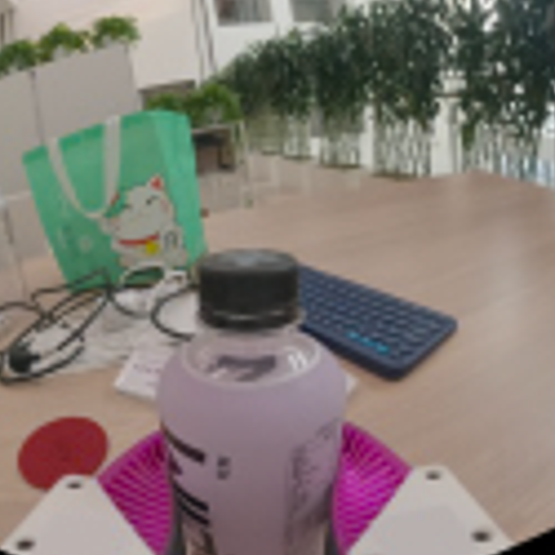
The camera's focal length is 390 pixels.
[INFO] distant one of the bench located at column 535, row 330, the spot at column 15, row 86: the spot at column 15, row 86
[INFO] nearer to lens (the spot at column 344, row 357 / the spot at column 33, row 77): the spot at column 344, row 357
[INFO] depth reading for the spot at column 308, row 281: 52 cm
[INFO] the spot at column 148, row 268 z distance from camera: 57 cm
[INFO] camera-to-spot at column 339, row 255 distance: 63 cm
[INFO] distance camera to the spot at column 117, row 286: 56 cm
